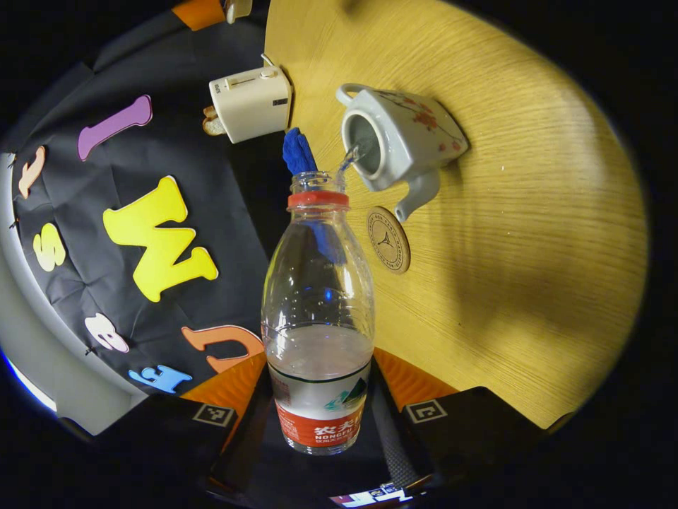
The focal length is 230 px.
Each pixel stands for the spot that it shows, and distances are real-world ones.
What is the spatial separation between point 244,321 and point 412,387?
609mm

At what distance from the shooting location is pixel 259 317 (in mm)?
591

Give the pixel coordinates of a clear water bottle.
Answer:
(318,304)

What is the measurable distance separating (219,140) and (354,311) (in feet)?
1.900

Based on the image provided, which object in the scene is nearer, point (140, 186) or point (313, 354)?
point (313, 354)

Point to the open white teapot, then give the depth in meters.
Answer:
(401, 138), 0.089 meters

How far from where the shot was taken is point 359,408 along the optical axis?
0.100 metres

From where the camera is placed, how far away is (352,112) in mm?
103

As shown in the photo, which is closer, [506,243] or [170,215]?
[506,243]

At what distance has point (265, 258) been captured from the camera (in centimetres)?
55.1

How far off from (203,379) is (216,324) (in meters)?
0.349

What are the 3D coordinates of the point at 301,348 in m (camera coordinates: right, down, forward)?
(-0.016, 0.048, 0.091)

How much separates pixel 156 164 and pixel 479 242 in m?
0.679

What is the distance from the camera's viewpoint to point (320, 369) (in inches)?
3.50

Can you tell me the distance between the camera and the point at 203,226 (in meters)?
0.491

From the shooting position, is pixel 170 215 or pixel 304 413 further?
pixel 170 215

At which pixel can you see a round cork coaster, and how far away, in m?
(388, 239), 0.262 m

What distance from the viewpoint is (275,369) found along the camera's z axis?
94 mm

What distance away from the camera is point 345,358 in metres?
0.094

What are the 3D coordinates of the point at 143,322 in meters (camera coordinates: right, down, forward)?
(-0.656, 0.261, 0.507)
